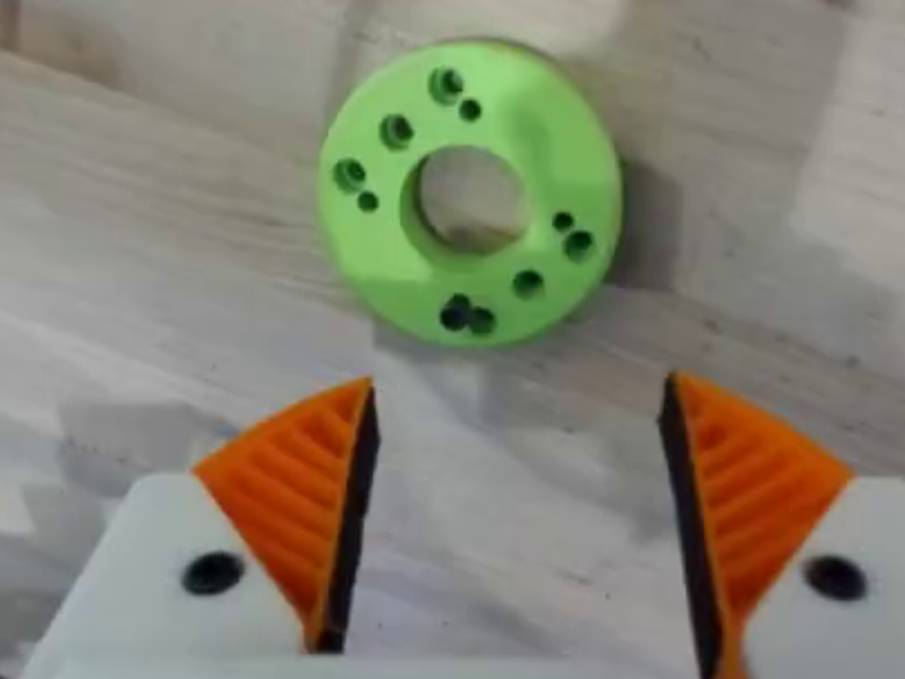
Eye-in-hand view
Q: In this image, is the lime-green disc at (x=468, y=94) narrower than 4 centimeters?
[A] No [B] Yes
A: A
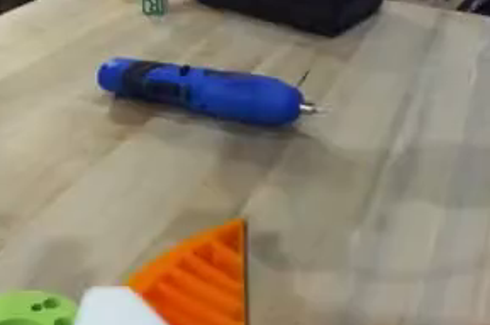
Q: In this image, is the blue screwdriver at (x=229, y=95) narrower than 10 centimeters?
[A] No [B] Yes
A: B
